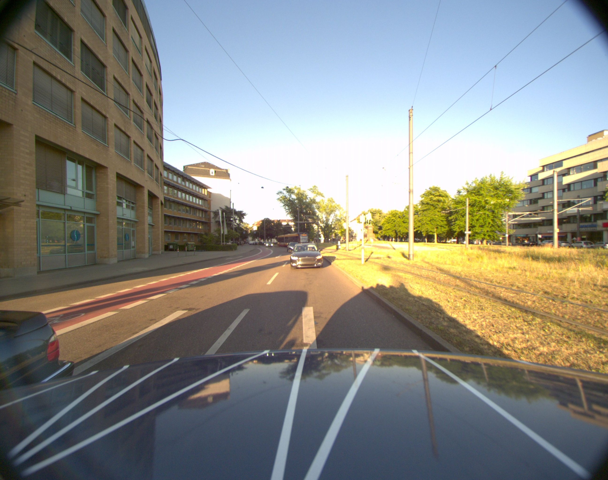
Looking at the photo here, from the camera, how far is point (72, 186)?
580 inches

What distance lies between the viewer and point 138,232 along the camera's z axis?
20057 millimetres

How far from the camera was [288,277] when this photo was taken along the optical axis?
985 centimetres

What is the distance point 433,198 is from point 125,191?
207ft

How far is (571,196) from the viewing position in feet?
169

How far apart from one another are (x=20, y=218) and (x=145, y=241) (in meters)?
11.0

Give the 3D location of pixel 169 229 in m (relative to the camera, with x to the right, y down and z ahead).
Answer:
(-26.64, -2.53, 42.00)

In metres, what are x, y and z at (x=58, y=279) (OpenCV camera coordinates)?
(-11.38, 1.72, 9.83)

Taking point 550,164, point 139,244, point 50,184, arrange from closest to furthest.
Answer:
point 50,184 → point 139,244 → point 550,164

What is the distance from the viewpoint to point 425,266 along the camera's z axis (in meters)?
13.3

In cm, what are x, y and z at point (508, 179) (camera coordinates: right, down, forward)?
(4218, -1301, 4424)

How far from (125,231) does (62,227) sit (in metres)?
7.86

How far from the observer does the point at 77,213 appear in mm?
13269

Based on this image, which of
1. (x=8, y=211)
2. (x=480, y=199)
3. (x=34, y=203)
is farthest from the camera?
(x=480, y=199)

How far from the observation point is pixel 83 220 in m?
13.8

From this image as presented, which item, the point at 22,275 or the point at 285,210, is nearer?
the point at 22,275

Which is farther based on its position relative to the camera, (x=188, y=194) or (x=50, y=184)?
(x=188, y=194)

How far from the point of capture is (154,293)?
24.5ft

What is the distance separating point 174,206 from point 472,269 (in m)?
49.8

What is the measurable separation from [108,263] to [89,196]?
4816mm

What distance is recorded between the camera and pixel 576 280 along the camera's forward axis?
28.7ft

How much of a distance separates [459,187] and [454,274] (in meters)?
52.6

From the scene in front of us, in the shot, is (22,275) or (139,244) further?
(139,244)
